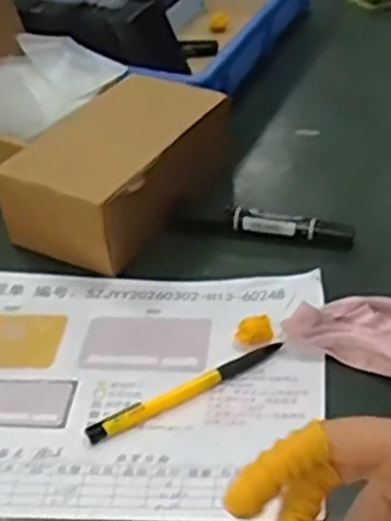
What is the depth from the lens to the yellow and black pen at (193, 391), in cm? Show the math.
Opposite edges: (87, 439), (281, 346)
Real span across the line of sight ~ 13.8 cm
Span in the image = sqrt((281 - 87)**2 + (439 - 346)**2) = 215 px
Focal length ~ 790 px
Distance from the camera = focal length * real span / span in the image = 790 * 13.8 / 215 = 50.7 cm
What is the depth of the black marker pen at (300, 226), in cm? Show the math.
Opposite edges: (230, 218), (355, 239)
Real span across the line of sight ~ 9.9 cm
Span in the image = sqrt((355 - 230)**2 + (239 - 218)**2) = 127 px
Distance from the camera = focal length * real span / span in the image = 790 * 9.9 / 127 = 61.6 cm
